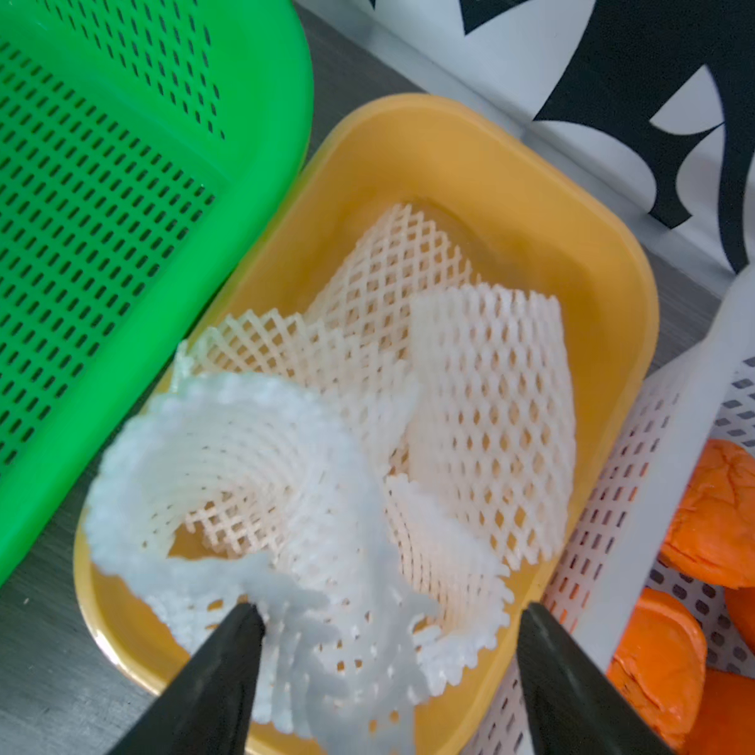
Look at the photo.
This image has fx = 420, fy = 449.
1. Given the white basket @ [664, 426], is the yellow tub @ [469, 132] left or right of it in the image?
left
2. Looking at the frame, which way is the white basket @ [664, 426] from the yellow tub @ [469, 132], up or down?
down
3. Will the fingertips stop short of the yellow tub @ [469, 132] if the gripper is pushed forward 38cm?
no
4. Does 8cm of forward motion undershoot the white basket @ [664, 426], in terms of where the gripper's fingertips end up?
no
